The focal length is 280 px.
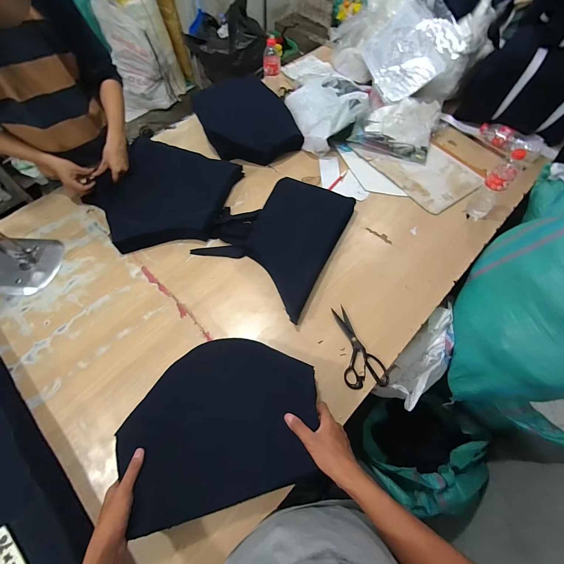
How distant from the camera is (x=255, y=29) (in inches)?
80.31

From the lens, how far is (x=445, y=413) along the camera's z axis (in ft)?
3.19

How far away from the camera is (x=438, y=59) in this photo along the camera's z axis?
1.02m

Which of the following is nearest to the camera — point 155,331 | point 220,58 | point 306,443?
point 306,443

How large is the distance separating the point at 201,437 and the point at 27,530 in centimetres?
32.5

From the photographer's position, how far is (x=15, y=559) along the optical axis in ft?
1.58

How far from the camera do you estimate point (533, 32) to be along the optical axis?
3.071ft

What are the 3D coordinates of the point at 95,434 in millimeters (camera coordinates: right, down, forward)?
(-419, 344, 632)

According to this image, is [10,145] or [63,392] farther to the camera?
[10,145]

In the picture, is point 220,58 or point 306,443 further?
point 220,58

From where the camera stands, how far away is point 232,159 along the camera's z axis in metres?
1.05

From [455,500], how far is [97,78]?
5.401 ft

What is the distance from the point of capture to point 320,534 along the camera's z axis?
15.34 inches

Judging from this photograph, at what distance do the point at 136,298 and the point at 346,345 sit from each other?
1.934 ft

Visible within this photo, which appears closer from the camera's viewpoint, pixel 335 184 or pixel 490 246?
pixel 490 246

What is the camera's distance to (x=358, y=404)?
2.162 feet

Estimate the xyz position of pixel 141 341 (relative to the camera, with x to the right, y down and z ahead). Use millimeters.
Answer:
(-369, 156, 735)

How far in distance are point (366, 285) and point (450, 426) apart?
2.042 ft

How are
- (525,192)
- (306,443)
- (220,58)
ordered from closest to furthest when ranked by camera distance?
(306,443) → (525,192) → (220,58)

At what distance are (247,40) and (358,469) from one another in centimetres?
255.8

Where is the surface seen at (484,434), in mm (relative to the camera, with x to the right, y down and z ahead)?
(697, 524, 968)

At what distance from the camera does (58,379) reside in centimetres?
68.3

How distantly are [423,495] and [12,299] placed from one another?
4.173ft
